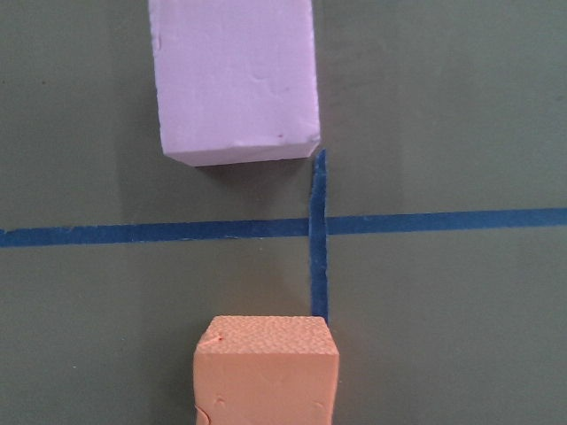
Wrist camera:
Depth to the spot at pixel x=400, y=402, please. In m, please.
0.225m
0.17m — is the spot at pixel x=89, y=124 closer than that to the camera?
no
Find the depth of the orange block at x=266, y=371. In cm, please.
16.2cm
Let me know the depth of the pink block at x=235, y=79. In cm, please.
15.9cm
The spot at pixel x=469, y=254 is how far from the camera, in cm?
22.3cm
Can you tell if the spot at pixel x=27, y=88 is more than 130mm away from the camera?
yes
